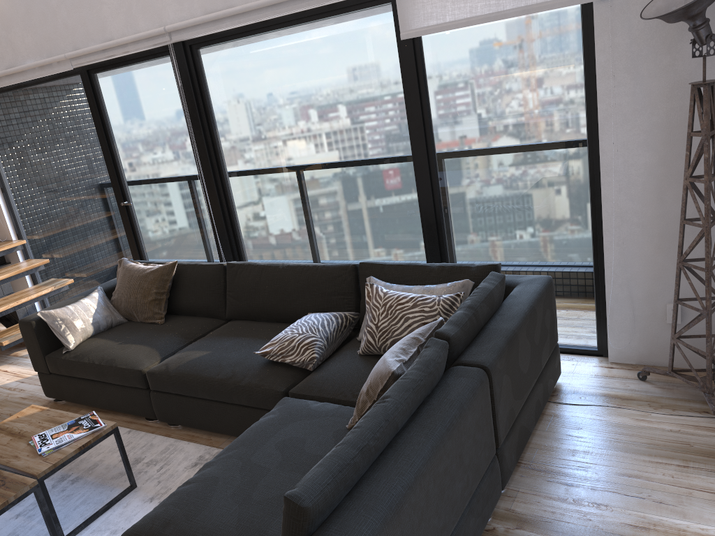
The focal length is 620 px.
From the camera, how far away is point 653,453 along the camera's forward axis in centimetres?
253

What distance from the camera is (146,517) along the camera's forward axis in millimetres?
2104

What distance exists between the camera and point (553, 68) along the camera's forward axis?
3.02 m

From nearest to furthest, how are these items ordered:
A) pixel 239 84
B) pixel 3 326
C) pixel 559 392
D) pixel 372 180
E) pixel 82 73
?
pixel 559 392
pixel 372 180
pixel 239 84
pixel 82 73
pixel 3 326

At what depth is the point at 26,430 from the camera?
2.86 meters

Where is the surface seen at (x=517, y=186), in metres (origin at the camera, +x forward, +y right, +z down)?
(3.31, 0.86, -0.49)

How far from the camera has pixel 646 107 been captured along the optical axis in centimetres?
280

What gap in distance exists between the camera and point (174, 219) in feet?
15.4

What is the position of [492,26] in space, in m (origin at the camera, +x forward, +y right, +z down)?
(3.09, 0.67, -1.25)

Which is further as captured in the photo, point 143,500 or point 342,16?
point 342,16

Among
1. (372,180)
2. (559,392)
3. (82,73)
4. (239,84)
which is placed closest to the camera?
(559,392)

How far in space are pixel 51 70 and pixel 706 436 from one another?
4.85 metres

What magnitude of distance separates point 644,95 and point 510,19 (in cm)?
75

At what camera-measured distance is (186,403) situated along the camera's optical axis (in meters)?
3.23

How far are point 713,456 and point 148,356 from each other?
2796 mm

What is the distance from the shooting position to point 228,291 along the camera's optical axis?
3.82 metres

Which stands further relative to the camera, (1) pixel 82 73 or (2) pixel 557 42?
(1) pixel 82 73

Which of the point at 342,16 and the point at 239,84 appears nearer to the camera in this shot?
the point at 342,16

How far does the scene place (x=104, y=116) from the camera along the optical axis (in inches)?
184

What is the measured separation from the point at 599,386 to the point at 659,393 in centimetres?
27

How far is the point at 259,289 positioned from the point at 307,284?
35 centimetres

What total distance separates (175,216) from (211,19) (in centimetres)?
153

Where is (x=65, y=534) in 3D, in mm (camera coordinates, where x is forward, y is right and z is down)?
(2656, -1254, 1102)
